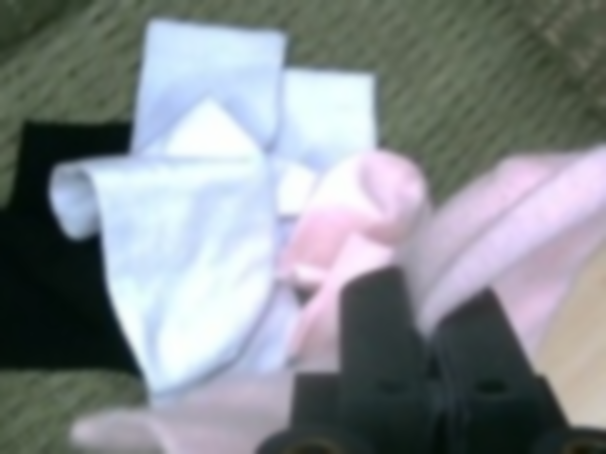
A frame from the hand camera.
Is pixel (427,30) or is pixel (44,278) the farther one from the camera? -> pixel (427,30)
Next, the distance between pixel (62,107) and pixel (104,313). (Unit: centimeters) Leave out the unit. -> 11.2
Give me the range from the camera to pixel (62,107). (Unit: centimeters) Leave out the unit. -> 38.8
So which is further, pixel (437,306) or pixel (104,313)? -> pixel (104,313)
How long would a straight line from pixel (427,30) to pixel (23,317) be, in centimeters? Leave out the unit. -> 25.6
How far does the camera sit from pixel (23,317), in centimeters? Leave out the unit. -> 35.2
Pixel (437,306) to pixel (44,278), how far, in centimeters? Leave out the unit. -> 27.0
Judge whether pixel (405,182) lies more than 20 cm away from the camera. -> Yes
